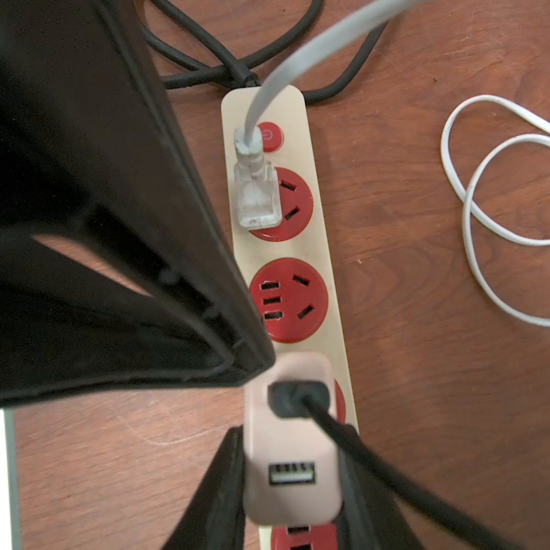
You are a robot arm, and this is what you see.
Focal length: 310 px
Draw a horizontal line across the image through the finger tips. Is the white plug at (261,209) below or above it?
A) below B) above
B) above

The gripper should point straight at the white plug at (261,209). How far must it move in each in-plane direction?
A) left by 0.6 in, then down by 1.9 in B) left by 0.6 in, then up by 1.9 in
B) left by 0.6 in, then up by 1.9 in

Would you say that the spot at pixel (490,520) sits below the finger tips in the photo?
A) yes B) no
A) yes

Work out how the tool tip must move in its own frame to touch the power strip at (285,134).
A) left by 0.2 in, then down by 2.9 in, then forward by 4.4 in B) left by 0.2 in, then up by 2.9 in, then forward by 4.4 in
B) left by 0.2 in, then up by 2.9 in, then forward by 4.4 in

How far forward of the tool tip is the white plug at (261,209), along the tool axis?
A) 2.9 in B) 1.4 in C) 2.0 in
A) 2.9 in

